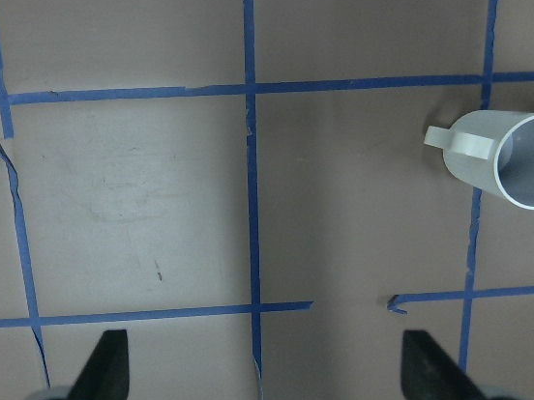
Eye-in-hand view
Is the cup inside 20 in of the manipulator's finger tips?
yes
